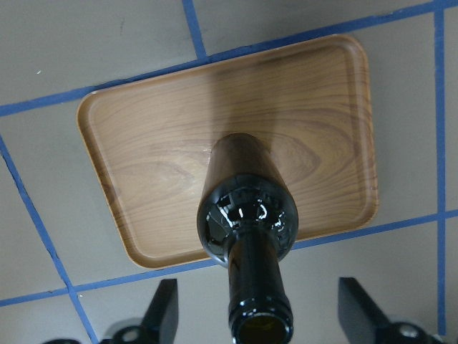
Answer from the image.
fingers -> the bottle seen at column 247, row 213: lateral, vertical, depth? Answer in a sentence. The fingertips will meet the bottle seen at column 247, row 213 after a gripper-frame move of 0.3 cm to the left, 2.6 cm up and 5.3 cm forward.
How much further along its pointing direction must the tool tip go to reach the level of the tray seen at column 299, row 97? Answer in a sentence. The remaining forward travel before the fingers are even with the tray seen at column 299, row 97 is 21.2 cm.
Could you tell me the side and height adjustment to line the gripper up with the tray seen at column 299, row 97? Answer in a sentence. Centering the claw on the tray seen at column 299, row 97 means moving it 6.0 cm to the right and 11.6 cm up.
